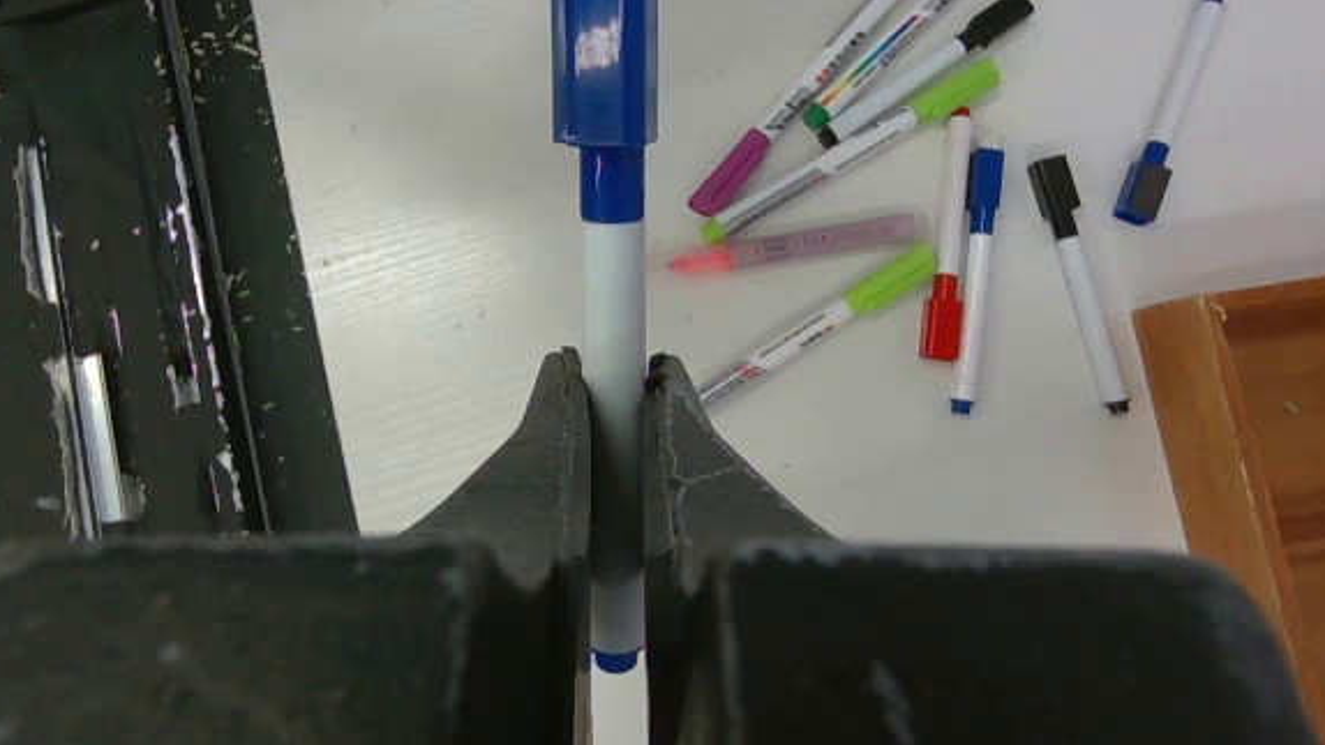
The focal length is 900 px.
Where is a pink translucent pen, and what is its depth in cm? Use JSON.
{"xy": [880, 231], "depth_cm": 36.0}
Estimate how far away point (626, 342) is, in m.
0.126
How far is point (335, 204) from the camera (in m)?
0.382
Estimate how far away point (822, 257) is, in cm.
36.7
